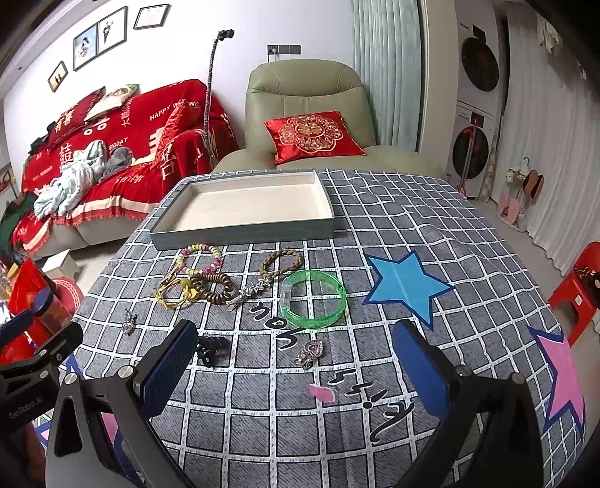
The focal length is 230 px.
<question>The surface at (377, 70) or the empty tray at (244, 229), farther from camera? Answer in a sentence.</question>
<answer>It's the surface at (377, 70).</answer>
<question>Which of these two is further from the camera: the surface at (474, 291), the surface at (462, 345)? Answer in a sentence.</question>
<answer>The surface at (474, 291) is further.</answer>
<question>Compute the norm of the vector from the counter at (394, 210) to the empty tray at (244, 229). I need it in centimeters. Tell me briefly.</question>
<answer>~27.8 centimeters</answer>
<question>What distance is the counter at (394, 210) from the camera at? I need it in centimeters. Tell me briefly.</question>
<answer>About 40.3 centimeters from the camera.</answer>
<question>Measure the straight-line distance from the surface at (462, 345) to the surface at (414, 220). I need it in centimeters. Tell me briefly.</question>
<answer>Approximately 24.2 centimeters.</answer>
<question>What's the spatial distance between the surface at (377, 70) and the surface at (375, 135)? I need it in centimeters. Answer in a sentence.</question>
<answer>I'd say 46.9 centimeters.</answer>
<question>Who's closer to the camera, the surface at (414, 220) or the surface at (154, 295)? Answer in a sentence.</question>
<answer>It looks like the surface at (154, 295) is nearer.</answer>
<question>how far away is the surface at (375, 135) from the camera in this shot
I need it in centimeters. Answer in a sentence.</question>
<answer>The depth is 127.8 centimeters.</answer>
